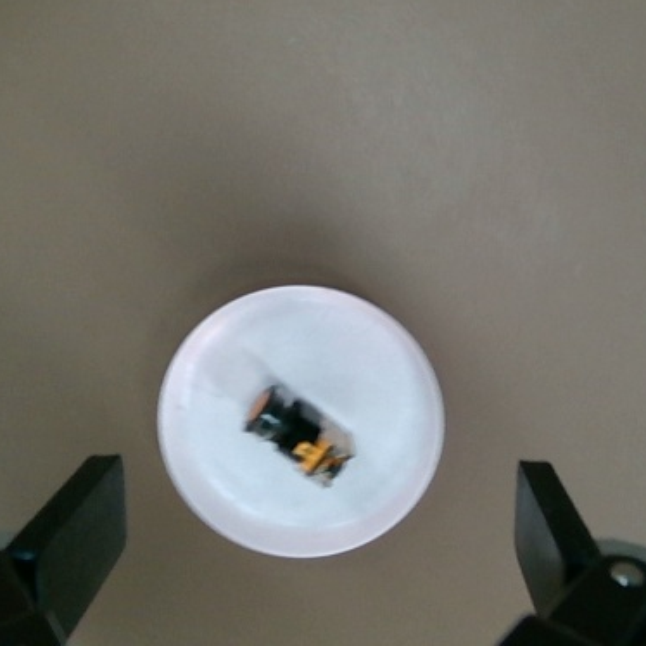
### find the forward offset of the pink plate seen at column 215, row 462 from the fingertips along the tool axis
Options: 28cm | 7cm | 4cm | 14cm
28cm

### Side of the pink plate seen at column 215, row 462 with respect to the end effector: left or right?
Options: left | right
left

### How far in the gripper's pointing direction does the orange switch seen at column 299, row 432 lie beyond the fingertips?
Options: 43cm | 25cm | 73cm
25cm

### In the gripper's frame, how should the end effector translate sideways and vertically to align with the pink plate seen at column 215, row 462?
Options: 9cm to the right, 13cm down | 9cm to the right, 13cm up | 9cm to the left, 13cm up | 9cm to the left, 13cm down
9cm to the left, 13cm down

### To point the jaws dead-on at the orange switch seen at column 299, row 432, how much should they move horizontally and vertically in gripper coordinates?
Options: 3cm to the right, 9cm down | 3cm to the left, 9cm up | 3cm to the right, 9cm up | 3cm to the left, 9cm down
3cm to the left, 9cm down

